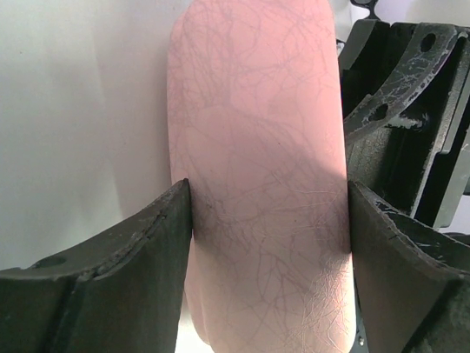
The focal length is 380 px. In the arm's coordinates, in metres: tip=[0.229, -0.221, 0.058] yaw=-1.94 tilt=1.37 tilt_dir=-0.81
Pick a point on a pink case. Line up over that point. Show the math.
Pink case: pixel (256, 149)
Where the gripper would land: (271, 191)
Gap right in the picture ≈ -0.020 m
Gap up in the picture ≈ 0.013 m
Picture right, in the arm's axes = (cos(yaw), sin(yaw)) = (cos(-1.94), sin(-1.94)) = (-0.361, -0.933)
Picture up, in the arm's axes = (-sin(yaw), cos(yaw)) = (0.933, -0.361)
Move = gap right × picture right + gap up × picture up = -0.020 × (-0.361, -0.933) + 0.013 × (0.933, -0.361) = (0.019, 0.014) m
Goal = tip + move = (0.229, -0.221) + (0.019, 0.014) = (0.248, -0.207) m
Distance to move = √(0.019² + 0.014²) = 0.024 m
Lined up before the move (within 0.02 m)? 0.024 ≥ 0.02, so no
